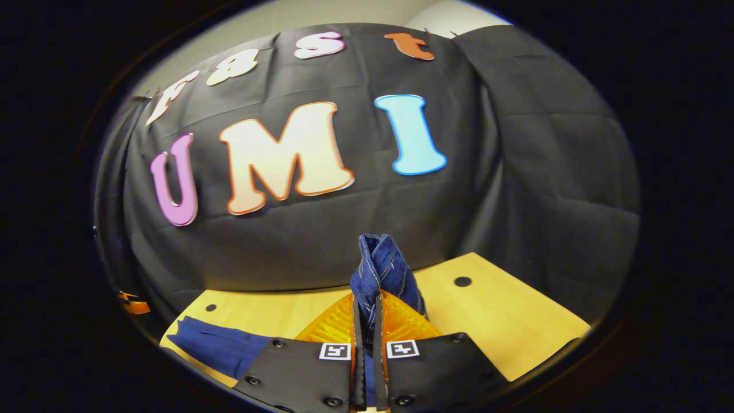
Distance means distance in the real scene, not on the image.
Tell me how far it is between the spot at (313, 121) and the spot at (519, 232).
~33.8 in
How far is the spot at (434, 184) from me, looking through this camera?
Its depth is about 22.3 in.
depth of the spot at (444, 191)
22.7 in from the camera.
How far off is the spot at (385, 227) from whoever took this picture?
Estimated at 22.7 in.
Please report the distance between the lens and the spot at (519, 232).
The spot at (519, 232) sits about 21.2 in away.
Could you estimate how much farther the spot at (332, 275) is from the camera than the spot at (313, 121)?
Looks like 5.4 in.
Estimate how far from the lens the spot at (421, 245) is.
I'd estimate 24.4 in.
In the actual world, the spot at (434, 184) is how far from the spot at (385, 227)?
Around 8.8 in, point to point.
